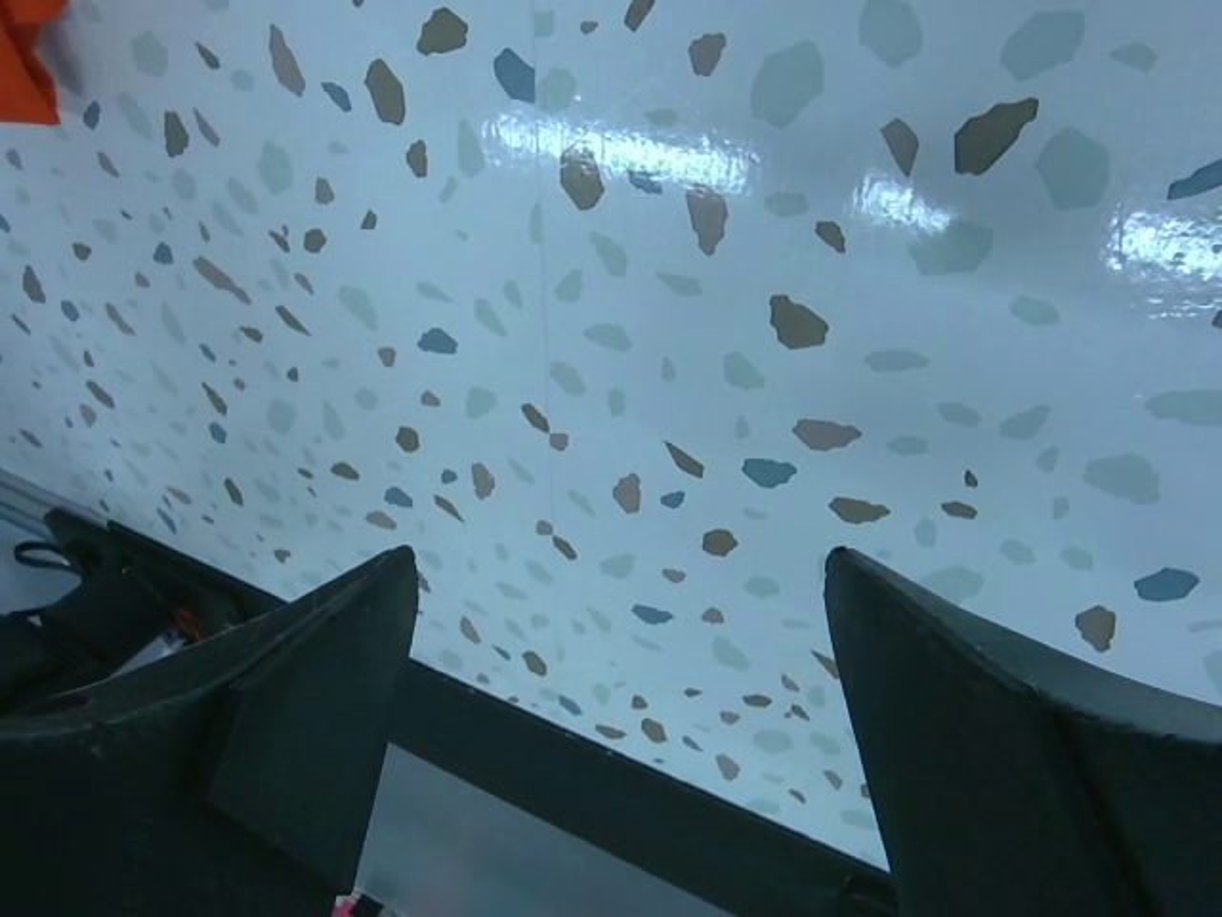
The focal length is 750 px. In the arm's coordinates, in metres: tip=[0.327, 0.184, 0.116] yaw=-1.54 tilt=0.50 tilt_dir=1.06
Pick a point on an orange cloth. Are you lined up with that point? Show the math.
Orange cloth: pixel (35, 81)
Going straight down, the gripper lands at: (772, 340)
Gap right in the image ~ -0.291 m
Gap up in the image ~ 0.057 m
Image right, in the arm's axes = (cos(yaw), sin(yaw)) = (cos(-1.54), sin(-1.54)) = (0.031, -1.000)
Image up, in the arm's axes = (-sin(yaw), cos(yaw)) = (1.000, 0.031)
Move = gap right * image right + gap up * image up = -0.291 * (0.031, -1.000) + 0.057 * (1.000, 0.031) = (0.048, 0.293) m
Goal = tip + move = (0.327, 0.184) + (0.048, 0.293) = (0.375, 0.477) m
Distance to move = sqrt(0.048**2 + 0.293**2) = 0.297 m
Lined up (within 0.02 m)? 0.297 >= 0.02, so no
